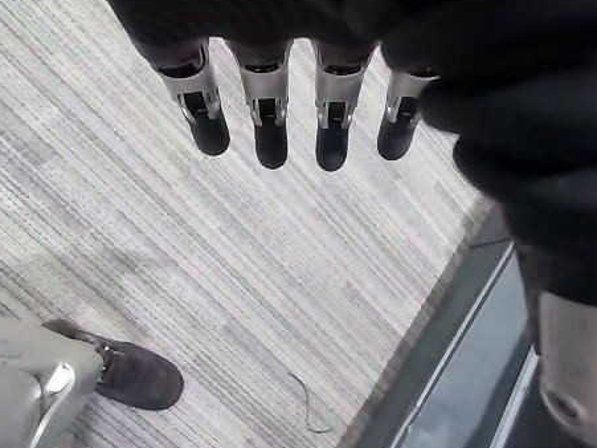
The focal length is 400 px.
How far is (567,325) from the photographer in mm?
67

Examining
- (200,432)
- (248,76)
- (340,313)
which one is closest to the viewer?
(248,76)

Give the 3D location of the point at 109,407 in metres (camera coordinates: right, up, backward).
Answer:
(-0.229, -0.223, -0.486)

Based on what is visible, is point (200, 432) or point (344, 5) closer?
point (344, 5)

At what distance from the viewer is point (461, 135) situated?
2.67 inches

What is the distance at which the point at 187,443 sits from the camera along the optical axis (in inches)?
19.85

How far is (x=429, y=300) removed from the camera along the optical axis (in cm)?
70.0

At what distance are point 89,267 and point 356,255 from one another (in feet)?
1.276

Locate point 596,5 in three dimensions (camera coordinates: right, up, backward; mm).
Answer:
(32, 23, -44)

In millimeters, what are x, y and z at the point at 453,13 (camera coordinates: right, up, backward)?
(20, 26, -53)

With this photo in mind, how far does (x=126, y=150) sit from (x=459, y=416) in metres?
0.578

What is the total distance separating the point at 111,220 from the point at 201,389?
9.84 inches

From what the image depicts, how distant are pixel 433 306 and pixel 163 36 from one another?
0.686m

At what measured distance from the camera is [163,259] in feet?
1.812

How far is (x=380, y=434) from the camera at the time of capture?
52.6 cm

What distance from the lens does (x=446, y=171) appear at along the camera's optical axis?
793 millimetres

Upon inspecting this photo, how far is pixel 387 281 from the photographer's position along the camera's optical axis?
0.676 m

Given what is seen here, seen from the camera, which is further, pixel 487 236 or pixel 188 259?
pixel 487 236

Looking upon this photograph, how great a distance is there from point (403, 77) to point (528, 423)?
614 mm

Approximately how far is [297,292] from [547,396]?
0.539 meters

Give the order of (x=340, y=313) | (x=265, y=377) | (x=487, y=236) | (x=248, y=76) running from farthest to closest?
(x=487, y=236) → (x=340, y=313) → (x=265, y=377) → (x=248, y=76)

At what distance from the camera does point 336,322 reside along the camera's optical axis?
0.623 meters

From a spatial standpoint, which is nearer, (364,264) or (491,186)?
(491,186)
